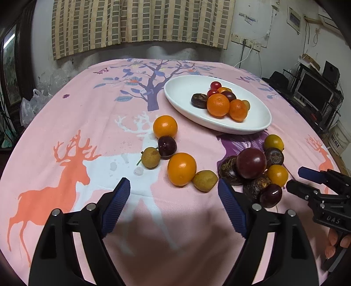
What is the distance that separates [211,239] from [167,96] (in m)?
0.229

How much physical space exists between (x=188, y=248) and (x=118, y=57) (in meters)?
1.173

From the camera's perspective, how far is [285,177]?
0.461ft

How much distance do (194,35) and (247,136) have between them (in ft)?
3.106

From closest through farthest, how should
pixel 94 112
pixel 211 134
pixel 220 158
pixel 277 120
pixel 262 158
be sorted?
pixel 262 158 < pixel 220 158 < pixel 211 134 < pixel 94 112 < pixel 277 120

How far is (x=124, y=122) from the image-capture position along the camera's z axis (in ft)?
0.763

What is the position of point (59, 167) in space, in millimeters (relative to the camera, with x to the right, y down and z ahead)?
(-169, 33, 146)

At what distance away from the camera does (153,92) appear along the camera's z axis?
32.0cm

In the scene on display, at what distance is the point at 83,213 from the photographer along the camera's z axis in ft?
0.203

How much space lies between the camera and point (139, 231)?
0.115m

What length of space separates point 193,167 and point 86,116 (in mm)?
231

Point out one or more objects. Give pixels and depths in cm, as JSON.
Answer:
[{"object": "large plum", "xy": [251, 162], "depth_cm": 13.3}, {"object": "white oval plate", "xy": [182, 94], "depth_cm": 30.8}, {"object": "longan", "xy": [205, 180], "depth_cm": 14.3}]

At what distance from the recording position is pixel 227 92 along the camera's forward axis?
26.3 cm

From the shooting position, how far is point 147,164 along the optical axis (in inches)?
6.45

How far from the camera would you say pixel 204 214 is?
0.135m

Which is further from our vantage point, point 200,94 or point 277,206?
point 200,94

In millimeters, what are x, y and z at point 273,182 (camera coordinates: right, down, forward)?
(135, 51, 141)

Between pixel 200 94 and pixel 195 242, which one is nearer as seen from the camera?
pixel 195 242
